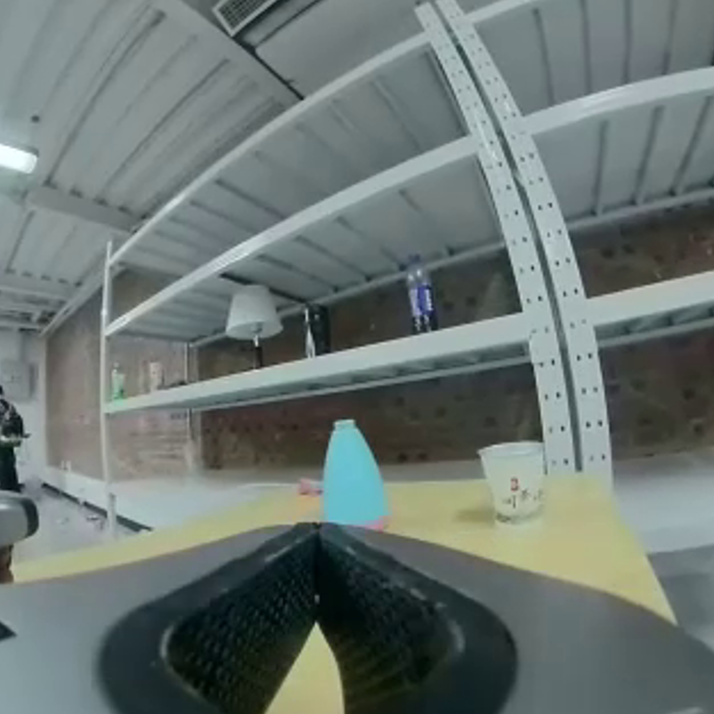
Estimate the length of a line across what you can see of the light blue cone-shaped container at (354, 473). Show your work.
Real size ≈ 7.3 cm
Edge pixels: (322, 474), (382, 474)
Size in the image = 382 − 322 = 60 px
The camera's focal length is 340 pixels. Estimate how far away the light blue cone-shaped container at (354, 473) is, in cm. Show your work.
Distance from the camera = focal length × real size ÷ size in the image = 340 × 7.3 ÷ 60 = 41.4 cm
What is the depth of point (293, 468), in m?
1.65
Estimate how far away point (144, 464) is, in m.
2.59
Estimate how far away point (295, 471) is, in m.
1.61
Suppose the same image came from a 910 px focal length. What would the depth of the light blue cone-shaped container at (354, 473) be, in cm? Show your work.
Distance from the camera = focal length × real size ÷ size in the image = 910 × 7.3 ÷ 60 = 110.7 cm
